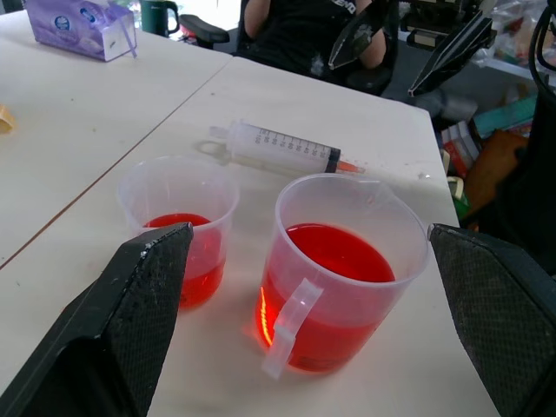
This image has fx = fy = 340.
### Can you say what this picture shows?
It shows two translucent plastic cups of red liquid and a syringe on a white table, with dark gripper fingers in the foreground.

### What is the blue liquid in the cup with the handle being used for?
The liquid in the cup with the handle is red, not blue, and I can't tell what it's for.

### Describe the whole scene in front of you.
My dark gripper fingers are open around a translucent cup with a handle and spout, which holds red liquid and stands on a white table. A smaller cup of red liquid is to its left, a syringe lies behind them, and a purple package sits at the far left of the table. In the background, a person in dark clothing is partly visible near a cluttered area with books and bags.

### closer to camera: the spot at (167,197) or the syringe at (283,147)?
The spot at (167,197)

